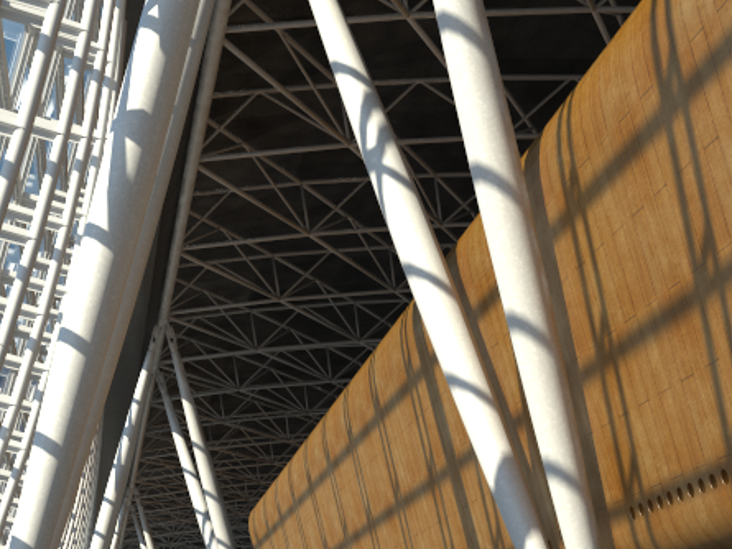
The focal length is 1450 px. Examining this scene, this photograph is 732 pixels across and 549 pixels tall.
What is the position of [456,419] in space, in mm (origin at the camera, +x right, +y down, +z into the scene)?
(1354, 2157, 21710)

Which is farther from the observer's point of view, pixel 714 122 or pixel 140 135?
pixel 140 135

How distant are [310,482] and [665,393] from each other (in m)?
19.9

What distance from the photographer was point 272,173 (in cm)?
4317

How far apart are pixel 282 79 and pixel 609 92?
23.0 meters

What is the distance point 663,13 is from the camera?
13.5m

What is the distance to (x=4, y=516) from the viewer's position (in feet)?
62.3

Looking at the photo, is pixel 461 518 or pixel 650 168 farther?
pixel 461 518

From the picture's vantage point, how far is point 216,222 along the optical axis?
46.4m

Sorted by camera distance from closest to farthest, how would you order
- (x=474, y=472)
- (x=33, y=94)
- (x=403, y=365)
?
(x=33, y=94), (x=474, y=472), (x=403, y=365)

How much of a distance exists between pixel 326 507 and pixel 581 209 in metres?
17.9

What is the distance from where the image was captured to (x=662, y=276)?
47.0 ft

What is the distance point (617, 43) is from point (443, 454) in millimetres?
9555

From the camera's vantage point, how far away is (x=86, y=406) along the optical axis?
51.3ft

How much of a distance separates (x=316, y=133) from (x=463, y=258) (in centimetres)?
2122

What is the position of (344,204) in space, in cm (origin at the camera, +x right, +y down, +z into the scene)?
(-66, -210, 4670)

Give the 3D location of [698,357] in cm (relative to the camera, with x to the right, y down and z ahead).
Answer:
(317, 78, 1388)

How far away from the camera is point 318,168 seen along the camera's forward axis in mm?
43377

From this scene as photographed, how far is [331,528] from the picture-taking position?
3250cm

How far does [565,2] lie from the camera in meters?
35.2

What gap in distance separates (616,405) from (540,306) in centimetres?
146

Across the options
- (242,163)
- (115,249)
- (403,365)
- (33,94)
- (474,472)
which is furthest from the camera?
(242,163)

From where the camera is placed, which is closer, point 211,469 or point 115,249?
point 115,249
